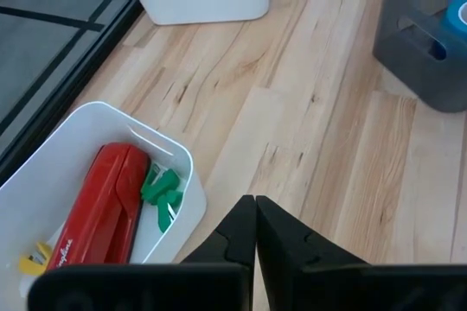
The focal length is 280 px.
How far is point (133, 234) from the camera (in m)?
0.265
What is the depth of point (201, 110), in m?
0.333
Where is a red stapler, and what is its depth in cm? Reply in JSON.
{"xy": [94, 242], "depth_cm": 22.4}
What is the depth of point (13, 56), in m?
1.876
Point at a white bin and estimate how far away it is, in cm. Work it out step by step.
Pixel: (169, 12)
Endpoints: (147, 12), (265, 12)
Span in the image = 265 - 147 = 118 px
Actual span ~ 16.9 cm
Distance = focal length * actual span / span in the image = 280 * 16.9 / 118 = 40.1 cm
